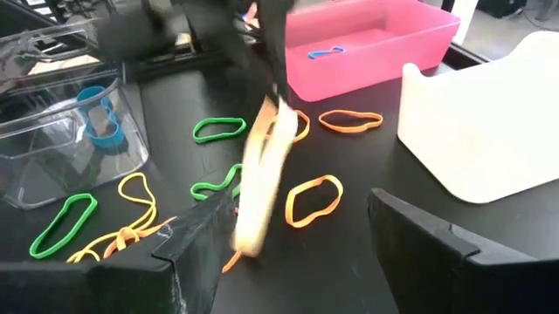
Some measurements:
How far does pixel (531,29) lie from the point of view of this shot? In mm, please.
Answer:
Roughly 2273 millimetres
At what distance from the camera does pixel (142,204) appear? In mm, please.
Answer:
Roughly 293 millimetres
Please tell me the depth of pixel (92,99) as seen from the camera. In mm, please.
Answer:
Roughly 259 millimetres
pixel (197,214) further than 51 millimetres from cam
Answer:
Yes
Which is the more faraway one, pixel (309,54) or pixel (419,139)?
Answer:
Pixel (309,54)
